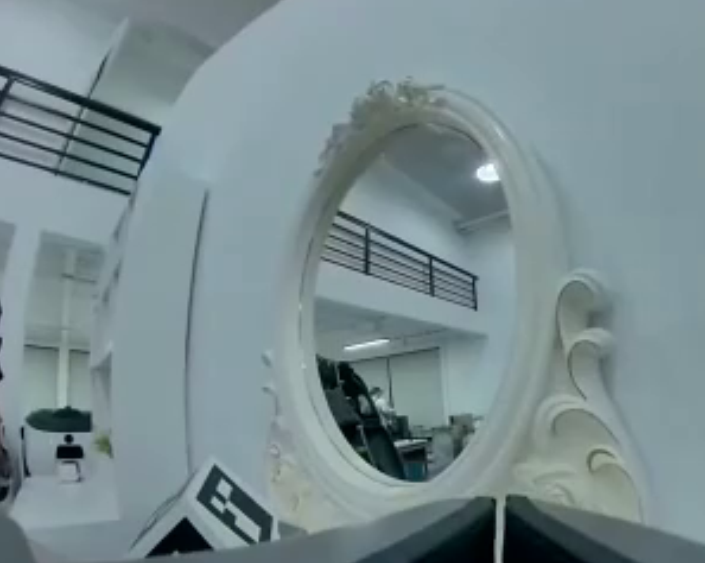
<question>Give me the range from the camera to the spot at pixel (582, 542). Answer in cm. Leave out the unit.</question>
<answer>5.6</answer>
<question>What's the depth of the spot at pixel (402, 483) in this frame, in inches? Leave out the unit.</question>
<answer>18.3</answer>
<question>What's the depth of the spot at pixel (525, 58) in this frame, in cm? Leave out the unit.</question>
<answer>45.6</answer>
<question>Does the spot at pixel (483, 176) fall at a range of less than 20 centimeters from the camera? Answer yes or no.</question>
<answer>no</answer>
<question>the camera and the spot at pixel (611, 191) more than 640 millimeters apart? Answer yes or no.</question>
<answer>no</answer>
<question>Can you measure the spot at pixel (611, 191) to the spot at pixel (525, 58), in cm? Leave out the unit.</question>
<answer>27.3</answer>
